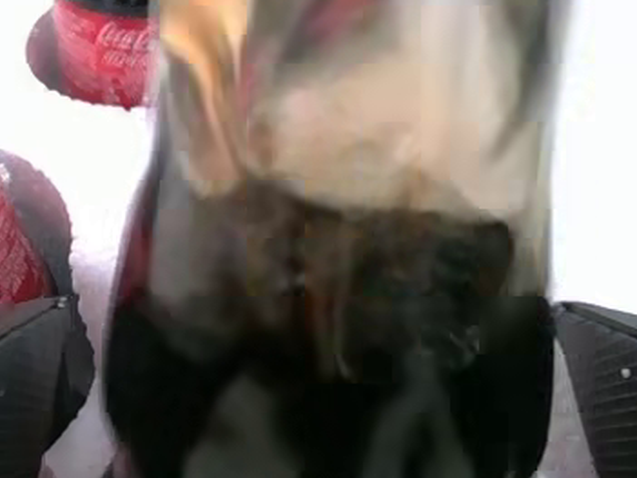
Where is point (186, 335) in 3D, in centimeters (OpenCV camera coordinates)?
(-1.1, 0.8, 6.1)

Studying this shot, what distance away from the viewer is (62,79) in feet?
0.52

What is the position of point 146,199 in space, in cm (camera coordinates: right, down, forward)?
(-1.6, -0.4, 6.5)

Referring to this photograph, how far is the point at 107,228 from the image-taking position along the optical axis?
4.96 inches

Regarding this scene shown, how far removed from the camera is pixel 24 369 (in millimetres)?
81

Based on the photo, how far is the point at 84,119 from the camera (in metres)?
0.15

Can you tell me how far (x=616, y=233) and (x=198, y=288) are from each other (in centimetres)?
9.2

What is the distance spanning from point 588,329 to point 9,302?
8.3 centimetres

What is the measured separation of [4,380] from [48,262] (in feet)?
0.15

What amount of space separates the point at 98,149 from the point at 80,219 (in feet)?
0.07

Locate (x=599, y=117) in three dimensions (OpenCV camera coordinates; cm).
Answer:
(5.8, -2.5, 15.7)

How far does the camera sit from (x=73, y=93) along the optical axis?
0.16 m

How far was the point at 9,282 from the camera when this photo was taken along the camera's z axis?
108mm

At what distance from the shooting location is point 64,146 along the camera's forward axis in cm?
14.3

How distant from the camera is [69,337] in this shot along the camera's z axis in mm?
97

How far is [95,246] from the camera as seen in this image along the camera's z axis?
0.12 m

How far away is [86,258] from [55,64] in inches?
2.42
